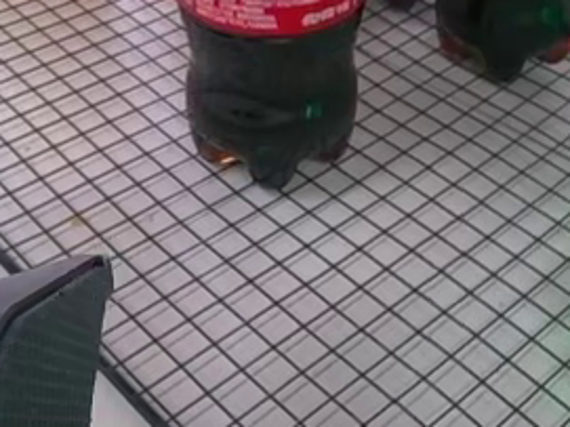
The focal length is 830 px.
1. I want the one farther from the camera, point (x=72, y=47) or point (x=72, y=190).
point (x=72, y=47)
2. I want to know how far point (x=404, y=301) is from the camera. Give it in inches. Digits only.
11.0
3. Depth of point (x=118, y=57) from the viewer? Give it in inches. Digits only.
14.9
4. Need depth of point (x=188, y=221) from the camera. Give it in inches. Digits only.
12.0
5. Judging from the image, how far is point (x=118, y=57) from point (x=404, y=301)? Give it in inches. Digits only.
7.1
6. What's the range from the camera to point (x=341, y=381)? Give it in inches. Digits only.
10.1
